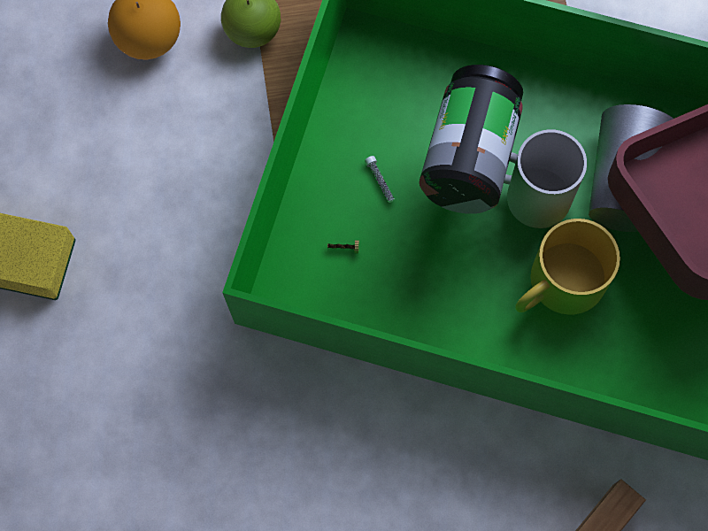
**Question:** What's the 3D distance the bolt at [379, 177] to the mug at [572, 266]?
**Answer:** 0.23 meters

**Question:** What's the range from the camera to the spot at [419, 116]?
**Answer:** 1.43 meters

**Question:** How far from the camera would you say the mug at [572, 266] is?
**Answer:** 1.38 meters

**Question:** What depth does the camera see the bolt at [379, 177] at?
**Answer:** 1.40 meters

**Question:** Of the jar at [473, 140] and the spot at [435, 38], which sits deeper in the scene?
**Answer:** the spot at [435, 38]

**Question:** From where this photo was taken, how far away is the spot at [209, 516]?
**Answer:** 1.31 meters

